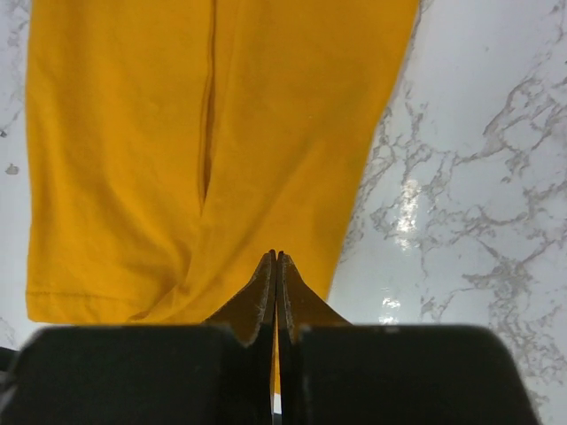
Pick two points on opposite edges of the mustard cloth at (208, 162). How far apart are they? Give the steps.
Real span ≈ 20.1 cm
Edge pixels: (29, 162), (364, 162)
Span in pixels = 364 − 29 = 335 px
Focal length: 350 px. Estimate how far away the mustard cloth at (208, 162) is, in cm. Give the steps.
Depth = focal length × real span ÷ span in pixels = 350 × 20.1 ÷ 335 = 21.0 cm
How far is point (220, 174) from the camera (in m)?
0.198
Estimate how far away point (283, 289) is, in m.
0.104
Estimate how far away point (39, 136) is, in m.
0.207
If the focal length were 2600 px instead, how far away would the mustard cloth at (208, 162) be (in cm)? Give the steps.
Depth = focal length × real span ÷ span in pixels = 2600 × 20.1 ÷ 335 = 156.0 cm
